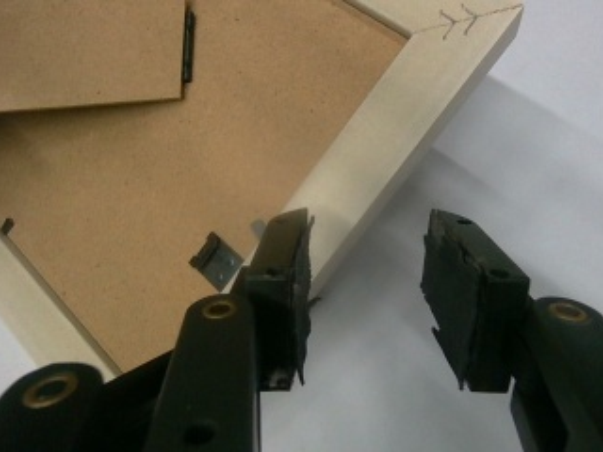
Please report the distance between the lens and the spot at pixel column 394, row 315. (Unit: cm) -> The spot at pixel column 394, row 315 sits about 16.4 centimeters away.
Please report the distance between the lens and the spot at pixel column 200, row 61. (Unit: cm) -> The spot at pixel column 200, row 61 sits about 15.8 centimeters away.
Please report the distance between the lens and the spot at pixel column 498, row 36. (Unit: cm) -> The spot at pixel column 498, row 36 sits about 11.9 centimeters away.
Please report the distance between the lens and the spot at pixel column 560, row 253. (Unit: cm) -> The spot at pixel column 560, row 253 sits about 16.0 centimeters away.
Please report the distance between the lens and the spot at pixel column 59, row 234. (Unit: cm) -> The spot at pixel column 59, row 234 sits about 17.4 centimeters away.
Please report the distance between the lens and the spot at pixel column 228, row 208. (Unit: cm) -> The spot at pixel column 228, row 208 sits about 15.1 centimeters away.
